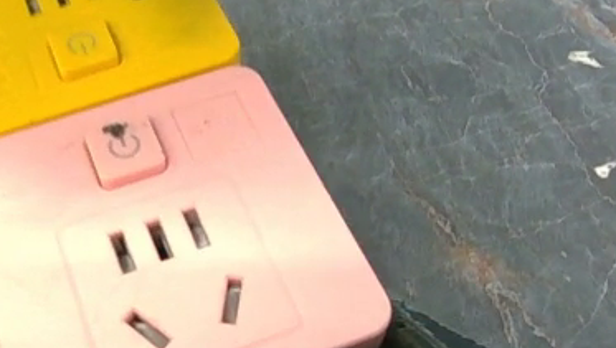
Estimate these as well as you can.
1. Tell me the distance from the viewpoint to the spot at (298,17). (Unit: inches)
10.7 in
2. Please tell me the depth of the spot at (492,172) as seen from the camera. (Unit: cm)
23.8 cm
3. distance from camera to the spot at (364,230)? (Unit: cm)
22.2 cm
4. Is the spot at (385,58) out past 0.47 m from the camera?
no
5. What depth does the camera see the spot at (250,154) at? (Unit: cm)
12.4 cm
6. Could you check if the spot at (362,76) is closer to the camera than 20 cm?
no
